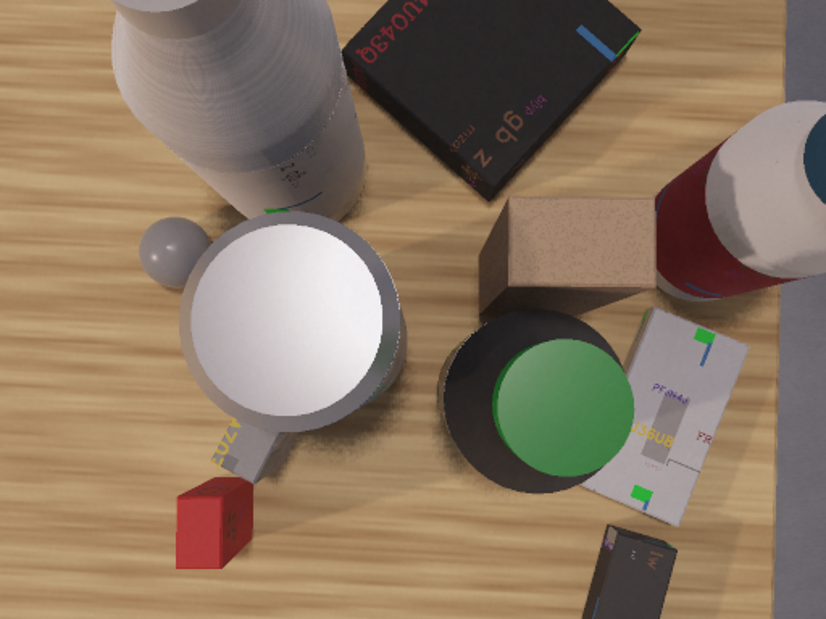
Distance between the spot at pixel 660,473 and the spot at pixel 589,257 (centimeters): 12.9
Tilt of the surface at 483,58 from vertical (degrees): 90
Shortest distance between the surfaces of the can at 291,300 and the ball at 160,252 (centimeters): 3.0
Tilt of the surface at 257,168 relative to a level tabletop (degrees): 90
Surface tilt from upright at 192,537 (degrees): 90
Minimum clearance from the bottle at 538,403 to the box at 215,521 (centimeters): 7.7
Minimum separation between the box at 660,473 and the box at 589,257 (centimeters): 2.4
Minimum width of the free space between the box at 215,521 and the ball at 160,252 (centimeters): 7.4
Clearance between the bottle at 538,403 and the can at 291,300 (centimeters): 1.5
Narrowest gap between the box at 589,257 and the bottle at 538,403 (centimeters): 0.5
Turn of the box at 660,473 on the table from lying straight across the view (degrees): 67
